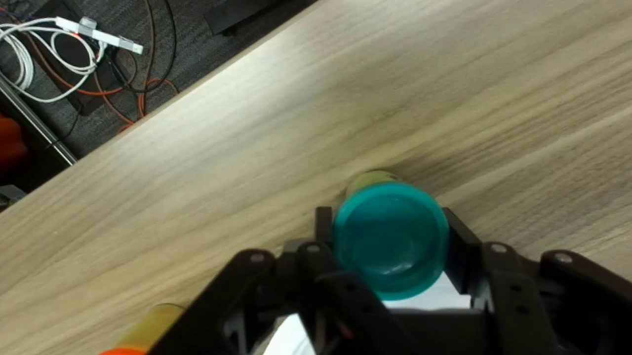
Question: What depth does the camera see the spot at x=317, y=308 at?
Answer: 10.3 cm

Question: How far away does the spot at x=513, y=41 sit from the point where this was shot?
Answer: 17.8 cm

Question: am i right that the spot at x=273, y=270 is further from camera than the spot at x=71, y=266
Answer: no

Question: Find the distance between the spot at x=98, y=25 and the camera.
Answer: 119.1 cm

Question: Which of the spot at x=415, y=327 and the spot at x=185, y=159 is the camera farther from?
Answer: the spot at x=185, y=159

